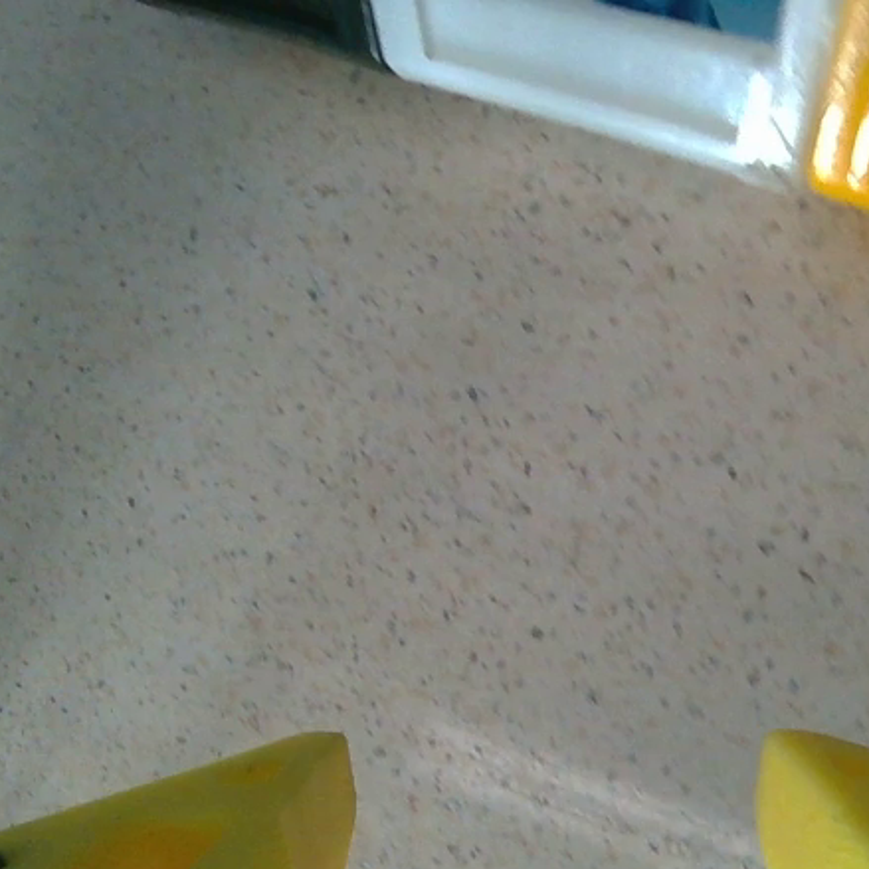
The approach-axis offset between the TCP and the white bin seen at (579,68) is 0.14 m.
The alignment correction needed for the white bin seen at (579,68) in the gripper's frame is 0.01 m to the right and 0.08 m up.
